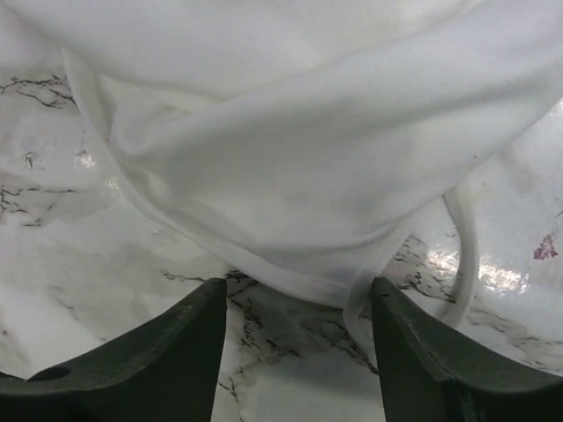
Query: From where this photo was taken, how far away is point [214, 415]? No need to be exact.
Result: 17 centimetres.
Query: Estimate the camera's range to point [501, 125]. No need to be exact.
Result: 12 centimetres.
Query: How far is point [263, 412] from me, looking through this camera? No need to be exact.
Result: 17 centimetres.
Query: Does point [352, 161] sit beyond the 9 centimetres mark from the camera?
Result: Yes.
